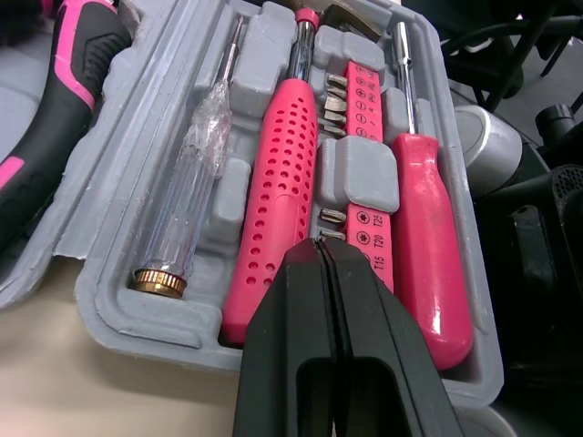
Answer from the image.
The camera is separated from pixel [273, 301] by 3 inches.
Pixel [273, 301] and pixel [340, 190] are 2 inches apart.
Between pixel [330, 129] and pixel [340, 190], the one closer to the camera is pixel [340, 190].
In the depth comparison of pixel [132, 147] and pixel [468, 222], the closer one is pixel [132, 147].
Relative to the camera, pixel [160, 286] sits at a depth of 3 inches.
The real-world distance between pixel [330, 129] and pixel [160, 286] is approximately 3 inches.
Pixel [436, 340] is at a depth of 4 inches.
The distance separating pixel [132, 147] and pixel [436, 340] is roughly 4 inches.
